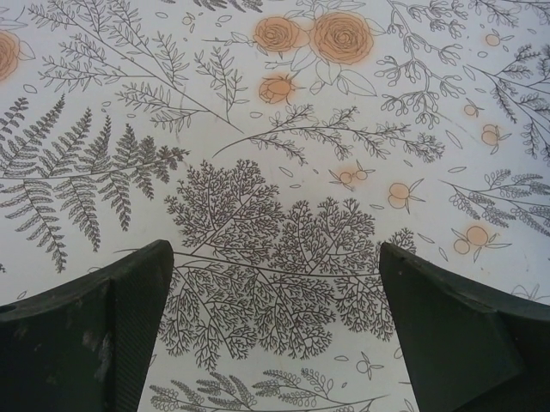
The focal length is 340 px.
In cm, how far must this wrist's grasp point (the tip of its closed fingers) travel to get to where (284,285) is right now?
3.3

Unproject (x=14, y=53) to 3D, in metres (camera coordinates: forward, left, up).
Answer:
(0.203, 0.156, 0.093)

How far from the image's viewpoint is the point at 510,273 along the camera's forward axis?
6.98 inches

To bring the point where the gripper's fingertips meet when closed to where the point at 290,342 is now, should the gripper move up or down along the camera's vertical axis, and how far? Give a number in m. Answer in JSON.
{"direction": "down", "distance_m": 0.049}

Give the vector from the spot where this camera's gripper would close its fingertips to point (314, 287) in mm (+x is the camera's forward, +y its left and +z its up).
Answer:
(24, -21, -23)

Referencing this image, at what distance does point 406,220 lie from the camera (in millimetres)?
183

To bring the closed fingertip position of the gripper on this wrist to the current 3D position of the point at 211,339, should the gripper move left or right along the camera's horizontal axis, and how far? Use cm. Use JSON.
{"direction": "left", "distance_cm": 3.1}

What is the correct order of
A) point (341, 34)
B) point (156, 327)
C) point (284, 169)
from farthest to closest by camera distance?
point (341, 34) → point (284, 169) → point (156, 327)

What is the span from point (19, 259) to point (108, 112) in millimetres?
93

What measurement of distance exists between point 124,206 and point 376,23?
19.1cm

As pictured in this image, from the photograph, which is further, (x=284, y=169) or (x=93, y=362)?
(x=284, y=169)

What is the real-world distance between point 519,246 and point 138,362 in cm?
19.4

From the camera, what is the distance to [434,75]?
0.674 ft

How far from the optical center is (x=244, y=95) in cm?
19.9

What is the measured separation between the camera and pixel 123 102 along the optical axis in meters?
0.20

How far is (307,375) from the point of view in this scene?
0.534 feet

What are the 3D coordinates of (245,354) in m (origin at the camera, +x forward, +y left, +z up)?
(0.165, 0.013, -0.072)

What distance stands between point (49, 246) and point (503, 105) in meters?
0.27

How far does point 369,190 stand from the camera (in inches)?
7.34

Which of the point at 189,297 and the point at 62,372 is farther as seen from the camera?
the point at 189,297

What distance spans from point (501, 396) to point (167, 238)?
0.15 metres

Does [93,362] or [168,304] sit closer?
[93,362]

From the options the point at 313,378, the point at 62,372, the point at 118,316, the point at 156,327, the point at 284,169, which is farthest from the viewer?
the point at 284,169

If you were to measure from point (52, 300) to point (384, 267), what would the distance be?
0.12m

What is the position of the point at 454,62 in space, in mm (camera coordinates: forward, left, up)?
(208, -114, 90)

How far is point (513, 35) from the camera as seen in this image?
21.4 centimetres

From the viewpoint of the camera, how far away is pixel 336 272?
0.17 meters
